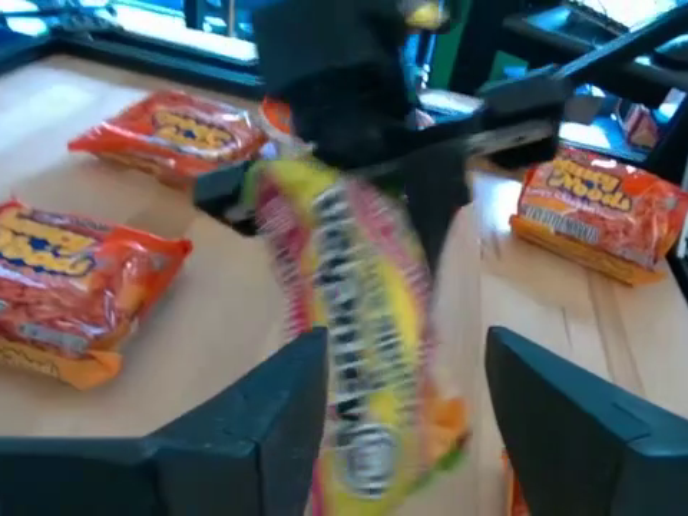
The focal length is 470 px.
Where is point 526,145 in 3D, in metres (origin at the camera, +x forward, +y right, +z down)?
(0.213, 0.085, -0.053)

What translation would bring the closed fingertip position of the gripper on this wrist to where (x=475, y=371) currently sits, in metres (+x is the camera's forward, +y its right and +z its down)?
(0.203, 0.075, 0.058)

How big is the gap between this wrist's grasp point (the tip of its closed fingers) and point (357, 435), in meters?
0.05

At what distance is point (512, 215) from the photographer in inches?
16.54

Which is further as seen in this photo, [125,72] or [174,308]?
[125,72]

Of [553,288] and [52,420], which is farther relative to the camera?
[553,288]

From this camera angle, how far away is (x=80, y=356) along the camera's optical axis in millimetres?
243

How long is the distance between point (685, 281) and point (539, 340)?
7.82 inches

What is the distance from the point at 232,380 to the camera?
0.943 feet

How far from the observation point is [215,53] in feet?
1.99

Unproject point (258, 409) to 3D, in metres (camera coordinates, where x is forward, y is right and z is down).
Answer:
(0.067, -0.012, 0.022)

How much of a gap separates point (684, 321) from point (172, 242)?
1.366ft

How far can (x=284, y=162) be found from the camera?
18.1cm

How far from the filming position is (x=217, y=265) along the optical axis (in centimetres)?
35.4

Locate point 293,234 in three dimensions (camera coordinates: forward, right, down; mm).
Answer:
(171, -18, -9)

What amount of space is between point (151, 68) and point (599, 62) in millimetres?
511

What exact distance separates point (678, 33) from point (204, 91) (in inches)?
20.01

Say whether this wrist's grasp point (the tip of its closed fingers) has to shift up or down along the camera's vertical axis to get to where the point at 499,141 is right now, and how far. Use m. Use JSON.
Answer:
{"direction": "up", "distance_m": 0.073}

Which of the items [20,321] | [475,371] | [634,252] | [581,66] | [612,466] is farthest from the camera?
[581,66]

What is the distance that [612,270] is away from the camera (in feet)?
1.31

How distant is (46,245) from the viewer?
0.969 feet

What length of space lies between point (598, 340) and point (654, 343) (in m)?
0.05

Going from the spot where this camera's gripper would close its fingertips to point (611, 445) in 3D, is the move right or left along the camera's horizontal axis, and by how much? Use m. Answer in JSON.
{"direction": "right", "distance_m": 0.021}

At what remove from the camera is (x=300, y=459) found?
0.262 feet

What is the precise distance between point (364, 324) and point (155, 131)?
344 mm

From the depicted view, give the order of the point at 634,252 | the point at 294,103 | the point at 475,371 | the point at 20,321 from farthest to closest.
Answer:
the point at 634,252 → the point at 475,371 → the point at 20,321 → the point at 294,103

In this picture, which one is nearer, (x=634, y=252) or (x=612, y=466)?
(x=612, y=466)
